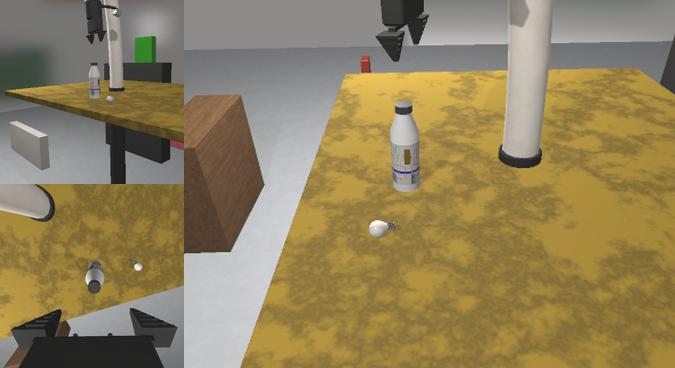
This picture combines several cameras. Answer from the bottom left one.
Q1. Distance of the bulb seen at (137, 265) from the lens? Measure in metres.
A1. That's 0.356 metres.

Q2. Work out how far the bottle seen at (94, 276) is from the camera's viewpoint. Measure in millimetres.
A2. It's 258 millimetres away.

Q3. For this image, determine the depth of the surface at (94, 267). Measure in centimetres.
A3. Looks like 30.2 centimetres.

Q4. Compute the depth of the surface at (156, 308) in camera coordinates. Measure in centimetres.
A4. 151.9 centimetres or so.

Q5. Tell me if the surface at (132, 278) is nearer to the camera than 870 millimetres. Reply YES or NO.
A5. YES

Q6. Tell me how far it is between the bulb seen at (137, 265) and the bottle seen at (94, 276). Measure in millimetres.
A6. About 187 millimetres, straight-line.

